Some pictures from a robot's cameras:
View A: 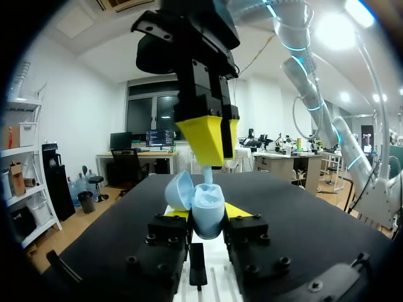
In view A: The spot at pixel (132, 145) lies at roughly 250.2 cm from the camera.
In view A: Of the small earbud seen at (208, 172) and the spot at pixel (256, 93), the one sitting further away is the spot at pixel (256, 93).
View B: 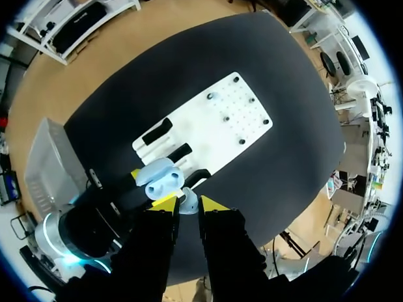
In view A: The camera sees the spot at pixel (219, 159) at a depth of 9.1 cm.
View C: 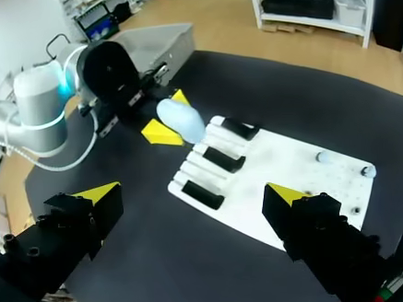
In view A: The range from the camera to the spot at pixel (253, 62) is 204.6 cm.
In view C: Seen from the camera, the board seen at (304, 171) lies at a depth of 25.5 cm.
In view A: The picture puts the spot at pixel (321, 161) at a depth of 149.6 cm.
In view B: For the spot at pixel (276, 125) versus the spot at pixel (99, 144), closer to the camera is the spot at pixel (99, 144).
